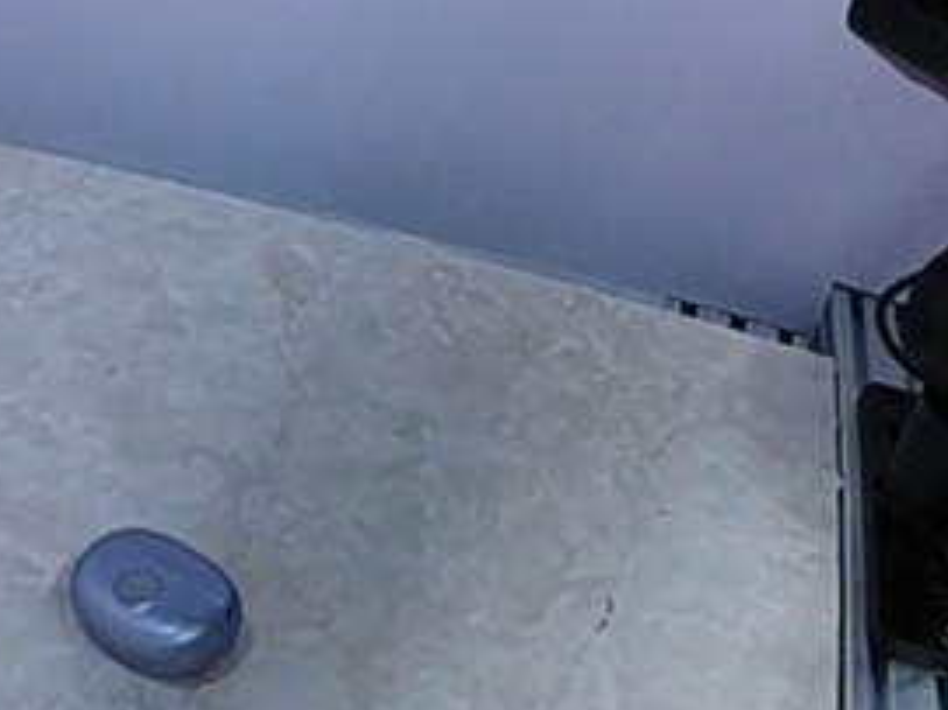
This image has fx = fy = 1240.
longest extent of the grey-blue puck (m): 0.066
lens-to-grey-blue puck distance (m): 0.409
the grey-blue puck aperture needed (m): 0.047
